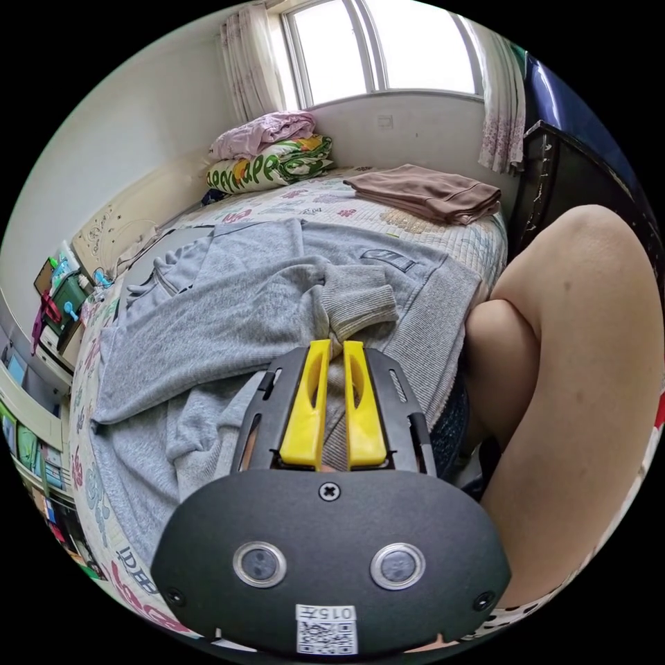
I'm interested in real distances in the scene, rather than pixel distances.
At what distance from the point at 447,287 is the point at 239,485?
29.1 cm

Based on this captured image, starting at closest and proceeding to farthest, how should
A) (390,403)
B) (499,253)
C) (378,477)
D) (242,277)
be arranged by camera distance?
(378,477)
(390,403)
(242,277)
(499,253)

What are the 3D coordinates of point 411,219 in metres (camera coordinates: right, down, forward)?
(0.185, -0.294, 0.408)

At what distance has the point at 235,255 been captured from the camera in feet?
1.176

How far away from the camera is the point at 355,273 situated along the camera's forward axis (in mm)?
230

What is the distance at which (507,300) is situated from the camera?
0.670 ft

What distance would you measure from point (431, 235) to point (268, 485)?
45.9 centimetres

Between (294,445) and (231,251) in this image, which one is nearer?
(294,445)

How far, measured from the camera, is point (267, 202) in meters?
0.735

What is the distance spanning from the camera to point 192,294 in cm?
28.9

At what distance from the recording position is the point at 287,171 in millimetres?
955

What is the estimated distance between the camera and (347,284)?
217mm

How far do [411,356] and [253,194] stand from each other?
1459 mm

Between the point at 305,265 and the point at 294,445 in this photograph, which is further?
the point at 305,265

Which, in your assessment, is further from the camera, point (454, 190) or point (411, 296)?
point (454, 190)

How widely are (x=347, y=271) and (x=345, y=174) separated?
1237mm

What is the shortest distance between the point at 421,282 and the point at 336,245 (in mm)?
165

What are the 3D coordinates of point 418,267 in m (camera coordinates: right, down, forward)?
(0.121, -0.106, 0.264)

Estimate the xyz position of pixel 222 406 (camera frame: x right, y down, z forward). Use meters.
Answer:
(-0.113, 0.067, 0.166)

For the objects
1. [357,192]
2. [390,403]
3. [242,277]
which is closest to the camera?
[390,403]

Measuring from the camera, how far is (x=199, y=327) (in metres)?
0.241

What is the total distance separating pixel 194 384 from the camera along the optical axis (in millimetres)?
176

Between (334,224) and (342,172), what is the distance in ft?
3.784
